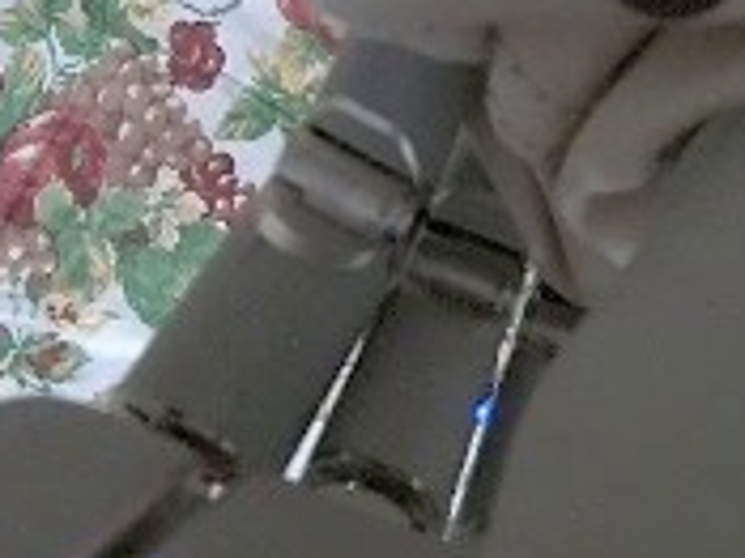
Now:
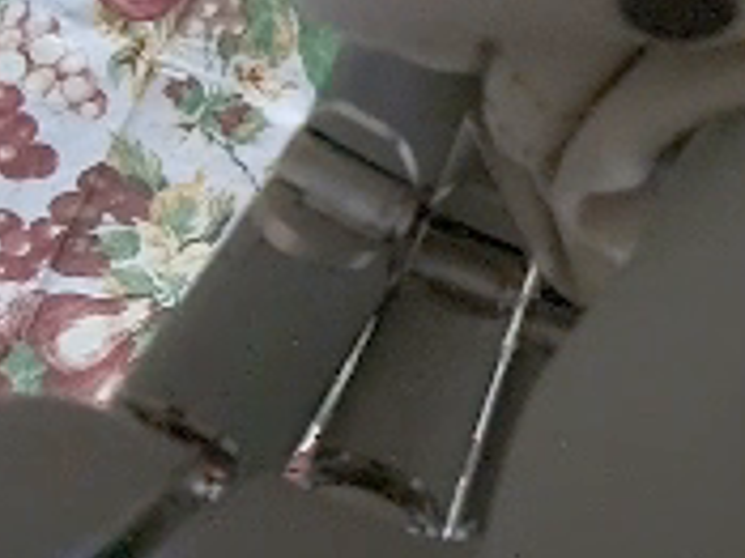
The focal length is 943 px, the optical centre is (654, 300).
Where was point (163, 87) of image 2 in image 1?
out of view
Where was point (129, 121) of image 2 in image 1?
out of view
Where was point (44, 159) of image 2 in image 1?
out of view
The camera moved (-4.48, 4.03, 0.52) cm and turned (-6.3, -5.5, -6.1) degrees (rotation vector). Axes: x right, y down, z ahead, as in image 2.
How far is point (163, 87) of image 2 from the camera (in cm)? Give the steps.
In image 1: out of view, so can't triangulate
Depth by eye ≈ 59.5 cm
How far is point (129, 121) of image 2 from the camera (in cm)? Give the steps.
In image 1: out of view, so can't triangulate
Depth by eye ≈ 58.9 cm
